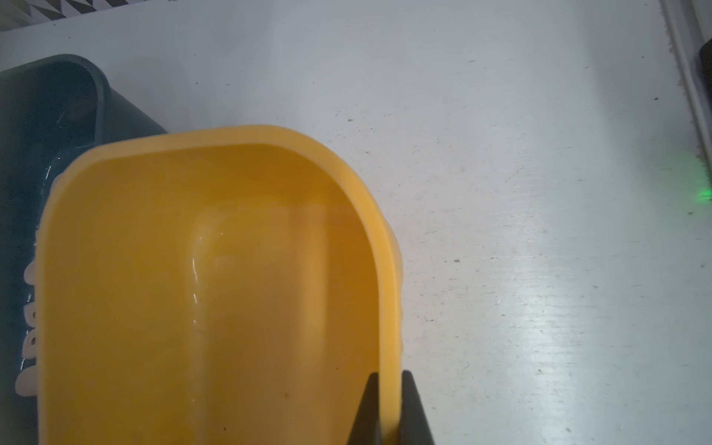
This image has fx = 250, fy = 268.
Q1. What depth does the camera see point column 143, row 410 at?
A1. 133 millimetres

Q2. What depth does the camera see the yellow box at column 246, row 307 at?
A2. 152 millimetres

Q3. What depth does the camera see point column 589, row 179 at?
A3. 174 millimetres

Q4. What depth does the camera see point column 383, row 321 at?
A4. 72 millimetres

Q5. What depth does the camera see point column 394, row 65 at?
A5. 211 millimetres

